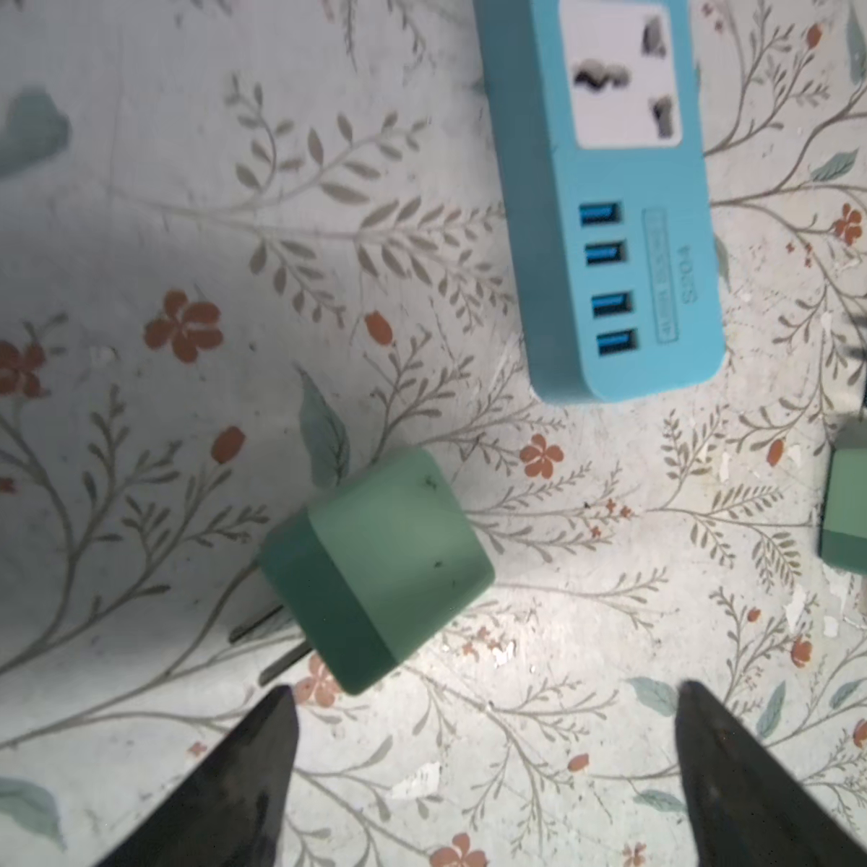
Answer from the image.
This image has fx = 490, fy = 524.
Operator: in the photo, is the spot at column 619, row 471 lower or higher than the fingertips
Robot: higher
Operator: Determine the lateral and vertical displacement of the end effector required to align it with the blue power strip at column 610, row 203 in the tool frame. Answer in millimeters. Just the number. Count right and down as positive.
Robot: (35, -81)
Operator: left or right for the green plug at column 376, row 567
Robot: left
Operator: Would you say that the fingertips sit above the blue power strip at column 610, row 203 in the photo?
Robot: no
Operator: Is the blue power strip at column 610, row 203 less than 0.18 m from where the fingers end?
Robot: yes
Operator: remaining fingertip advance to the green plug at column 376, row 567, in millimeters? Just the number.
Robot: 29
